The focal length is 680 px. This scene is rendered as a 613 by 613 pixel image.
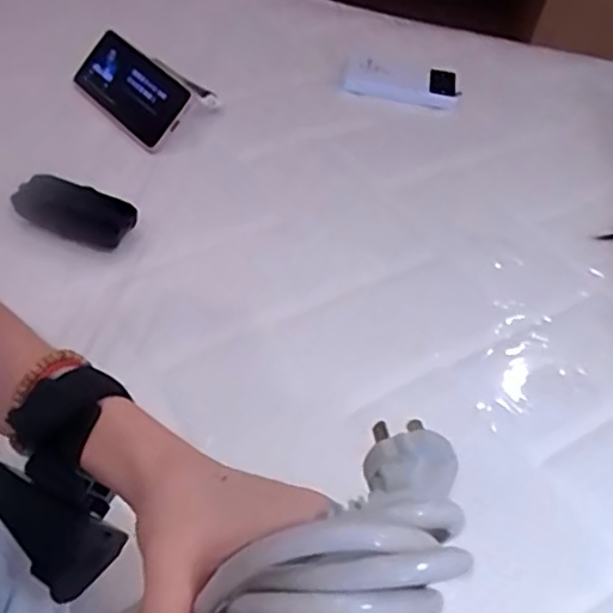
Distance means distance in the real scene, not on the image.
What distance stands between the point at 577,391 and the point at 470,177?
289 mm

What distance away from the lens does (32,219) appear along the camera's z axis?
631 millimetres

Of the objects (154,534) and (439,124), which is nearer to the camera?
(154,534)

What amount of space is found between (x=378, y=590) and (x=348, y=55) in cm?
85.3

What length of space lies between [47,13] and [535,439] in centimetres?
95.2

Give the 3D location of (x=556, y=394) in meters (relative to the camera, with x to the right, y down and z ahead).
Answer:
(0.213, 0.075, 0.578)

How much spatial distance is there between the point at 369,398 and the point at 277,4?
736 mm

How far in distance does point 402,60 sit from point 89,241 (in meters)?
0.504

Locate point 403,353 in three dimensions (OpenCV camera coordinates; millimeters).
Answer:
(85, 41, 596)

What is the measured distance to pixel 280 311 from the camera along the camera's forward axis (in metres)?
0.619

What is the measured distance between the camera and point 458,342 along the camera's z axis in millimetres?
606

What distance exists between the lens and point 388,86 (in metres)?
0.866

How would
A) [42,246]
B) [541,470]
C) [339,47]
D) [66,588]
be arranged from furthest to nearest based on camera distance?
1. [339,47]
2. [42,246]
3. [541,470]
4. [66,588]

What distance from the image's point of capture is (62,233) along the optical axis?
24.71 inches

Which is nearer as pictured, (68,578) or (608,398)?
(68,578)

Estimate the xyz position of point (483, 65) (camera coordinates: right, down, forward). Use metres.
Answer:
(0.250, -0.342, 0.957)

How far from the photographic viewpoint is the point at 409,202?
734 mm

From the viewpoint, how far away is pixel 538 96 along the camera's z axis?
34.06 inches

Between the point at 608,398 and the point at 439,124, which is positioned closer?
the point at 608,398

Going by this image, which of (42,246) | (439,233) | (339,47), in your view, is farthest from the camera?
(339,47)

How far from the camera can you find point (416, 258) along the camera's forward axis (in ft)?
2.230

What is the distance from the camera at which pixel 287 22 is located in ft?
3.294

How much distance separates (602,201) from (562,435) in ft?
1.028
